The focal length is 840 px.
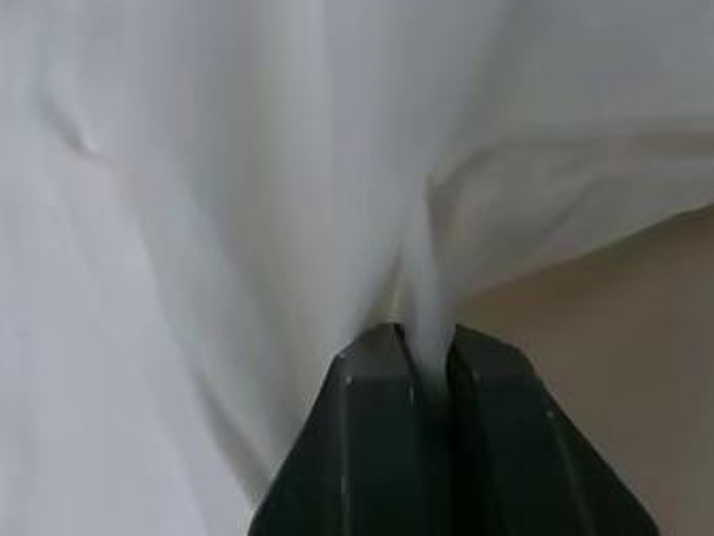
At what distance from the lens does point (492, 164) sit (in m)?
0.098

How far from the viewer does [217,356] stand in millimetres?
104

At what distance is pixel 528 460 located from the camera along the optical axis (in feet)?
0.216

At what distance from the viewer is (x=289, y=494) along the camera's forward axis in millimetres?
66

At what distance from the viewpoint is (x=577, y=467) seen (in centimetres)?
6.7

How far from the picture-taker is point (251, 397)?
100 mm

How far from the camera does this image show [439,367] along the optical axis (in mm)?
81

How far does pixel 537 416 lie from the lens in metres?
0.070

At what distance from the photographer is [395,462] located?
0.214ft
